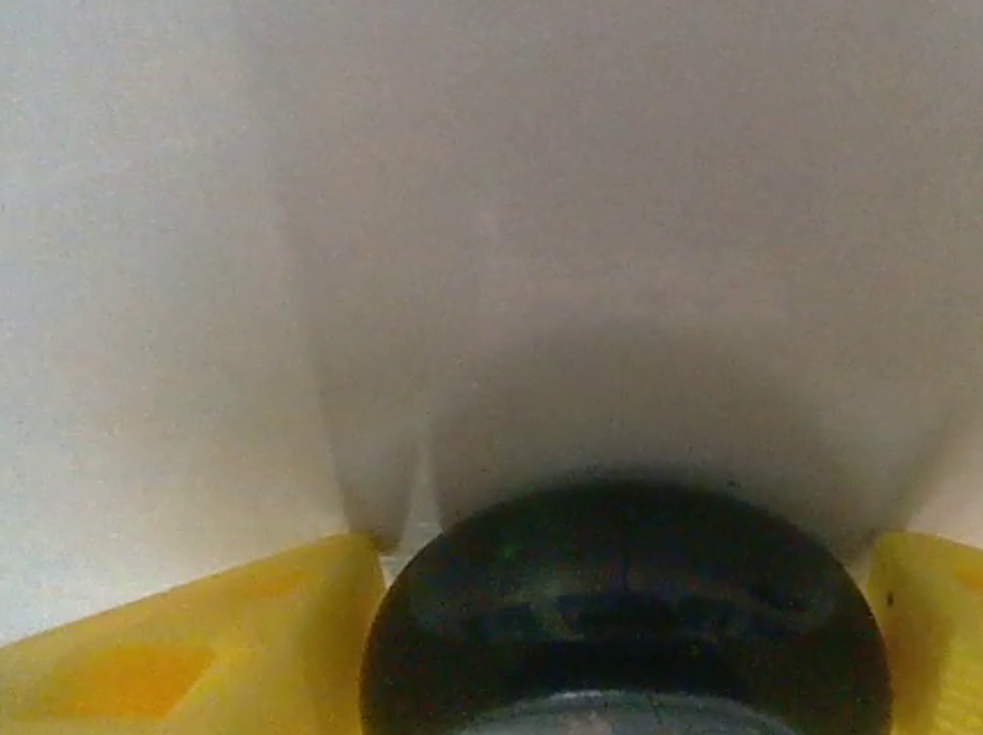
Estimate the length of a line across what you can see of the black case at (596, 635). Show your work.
True size ≈ 4.5 cm
Edges: (370, 635), (881, 635)
Size in pixels = 881 - 370 = 511 px
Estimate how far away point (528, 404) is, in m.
0.077
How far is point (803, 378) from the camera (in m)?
0.074
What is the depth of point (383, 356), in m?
0.074
